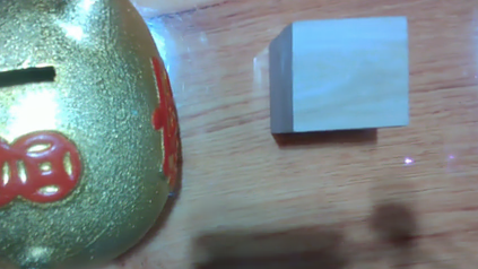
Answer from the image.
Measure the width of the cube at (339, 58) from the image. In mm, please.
75mm.
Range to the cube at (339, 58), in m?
0.267m.
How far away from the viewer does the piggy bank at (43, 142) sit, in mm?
205mm.
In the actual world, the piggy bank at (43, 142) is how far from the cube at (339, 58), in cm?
16.0cm.
